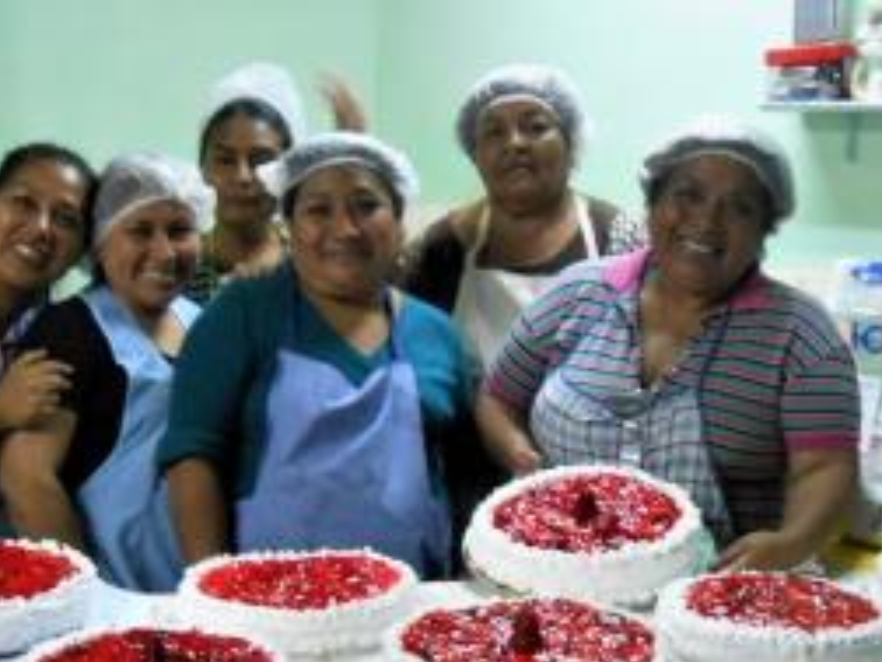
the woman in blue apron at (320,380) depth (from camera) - 2.75 m
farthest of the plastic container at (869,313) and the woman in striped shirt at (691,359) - The plastic container
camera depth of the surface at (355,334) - 2.82 m
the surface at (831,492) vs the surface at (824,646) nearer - The surface at (824,646)
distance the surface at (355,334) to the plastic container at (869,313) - 1.13 m
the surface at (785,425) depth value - 2.67 m
